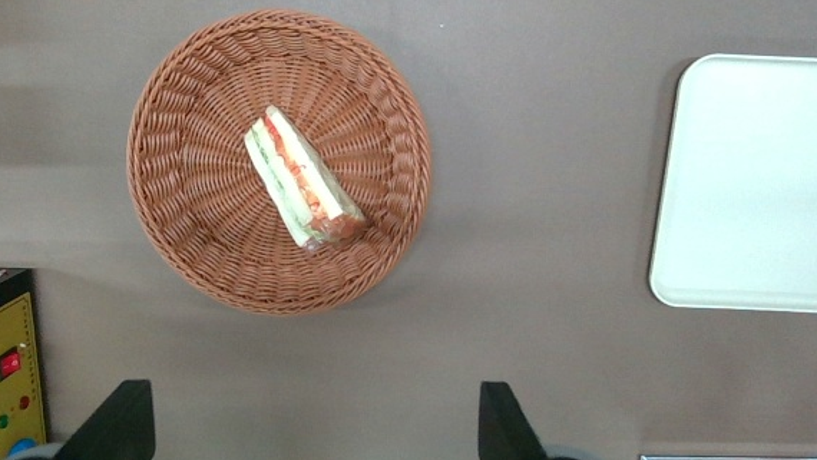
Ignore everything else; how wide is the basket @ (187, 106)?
29.3 centimeters.

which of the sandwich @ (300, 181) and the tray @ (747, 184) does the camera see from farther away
The tray.

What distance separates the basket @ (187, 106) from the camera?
56.1 centimeters.

